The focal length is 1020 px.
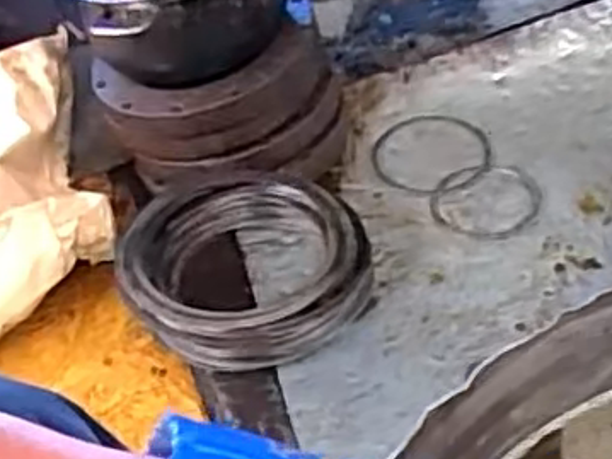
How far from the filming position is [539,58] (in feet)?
3.873

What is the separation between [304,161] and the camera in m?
1.067

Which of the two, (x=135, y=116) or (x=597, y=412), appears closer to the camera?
(x=597, y=412)

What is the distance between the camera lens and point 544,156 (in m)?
1.108

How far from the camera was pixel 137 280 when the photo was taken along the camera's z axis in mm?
920

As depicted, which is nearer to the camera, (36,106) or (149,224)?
(149,224)

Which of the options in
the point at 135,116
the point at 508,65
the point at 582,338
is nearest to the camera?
the point at 582,338

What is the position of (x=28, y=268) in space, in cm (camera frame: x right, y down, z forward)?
(-26.5, 3.8, 99.1)

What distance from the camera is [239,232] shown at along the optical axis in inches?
40.89

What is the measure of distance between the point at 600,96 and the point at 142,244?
1.817 feet

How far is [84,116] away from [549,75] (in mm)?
566

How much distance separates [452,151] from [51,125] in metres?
0.437

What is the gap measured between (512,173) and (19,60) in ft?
1.770

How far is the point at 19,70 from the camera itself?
111.6 centimetres

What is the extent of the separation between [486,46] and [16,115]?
0.532 metres

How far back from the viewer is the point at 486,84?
117.2 centimetres

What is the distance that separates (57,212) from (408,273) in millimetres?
346

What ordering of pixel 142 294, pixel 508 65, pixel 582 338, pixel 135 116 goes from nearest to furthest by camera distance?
pixel 582 338 < pixel 142 294 < pixel 135 116 < pixel 508 65

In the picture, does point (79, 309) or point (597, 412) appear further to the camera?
point (79, 309)

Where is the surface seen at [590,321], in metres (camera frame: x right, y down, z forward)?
(0.137, 0.044, 0.487)

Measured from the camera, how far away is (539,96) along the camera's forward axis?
1.159 m

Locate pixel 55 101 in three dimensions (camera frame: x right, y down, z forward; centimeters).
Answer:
(-27.5, -14.0, 114.5)

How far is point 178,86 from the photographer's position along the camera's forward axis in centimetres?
102.2
